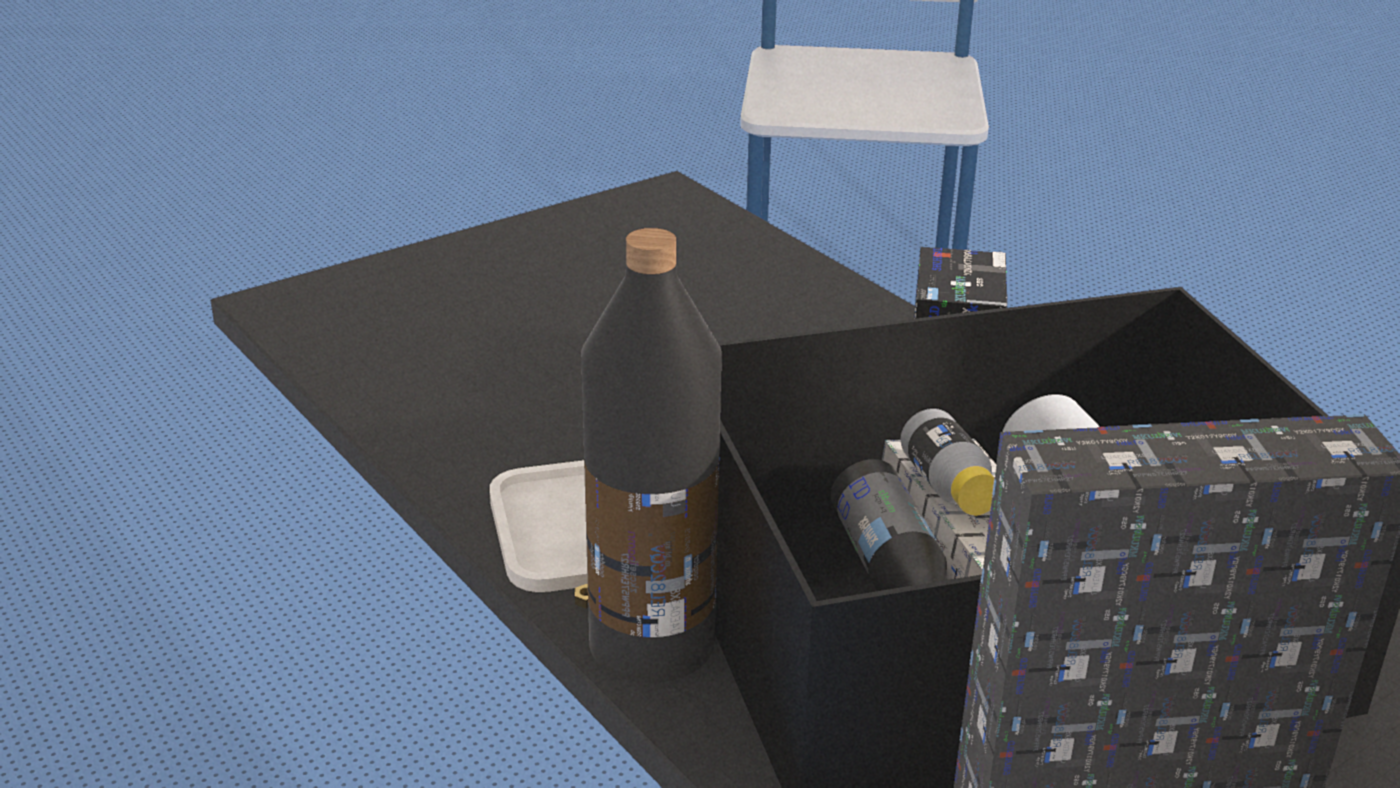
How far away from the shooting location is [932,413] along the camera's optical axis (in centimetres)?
112.3

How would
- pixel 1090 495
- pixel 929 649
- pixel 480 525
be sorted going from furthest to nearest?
pixel 480 525, pixel 929 649, pixel 1090 495

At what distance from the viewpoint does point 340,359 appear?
4.767 ft

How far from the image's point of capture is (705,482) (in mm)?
1021

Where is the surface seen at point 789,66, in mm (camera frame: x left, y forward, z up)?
(-172, 3073, 629)

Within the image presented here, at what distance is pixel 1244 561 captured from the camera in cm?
80.1

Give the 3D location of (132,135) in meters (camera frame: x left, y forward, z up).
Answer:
(1.393, 3.930, 0.634)

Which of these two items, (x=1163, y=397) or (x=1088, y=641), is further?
(x=1163, y=397)

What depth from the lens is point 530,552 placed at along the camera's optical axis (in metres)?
1.204

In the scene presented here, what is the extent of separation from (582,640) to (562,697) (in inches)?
44.42

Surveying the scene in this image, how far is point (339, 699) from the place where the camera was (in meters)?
2.208

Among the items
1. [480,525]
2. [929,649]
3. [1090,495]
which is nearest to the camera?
[1090,495]

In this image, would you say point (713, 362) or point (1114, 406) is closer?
point (713, 362)

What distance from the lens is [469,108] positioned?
13.503ft

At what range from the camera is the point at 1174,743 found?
2.830 feet

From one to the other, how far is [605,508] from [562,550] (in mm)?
193

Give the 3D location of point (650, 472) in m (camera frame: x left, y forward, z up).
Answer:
(0.031, 0.997, -0.049)

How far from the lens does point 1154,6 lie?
16.168 feet

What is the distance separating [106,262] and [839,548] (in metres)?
2.544

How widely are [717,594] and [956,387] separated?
25.6 centimetres

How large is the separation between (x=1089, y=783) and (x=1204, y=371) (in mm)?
437

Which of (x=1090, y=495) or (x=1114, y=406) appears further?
(x=1114, y=406)

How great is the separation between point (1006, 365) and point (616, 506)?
14.22 inches
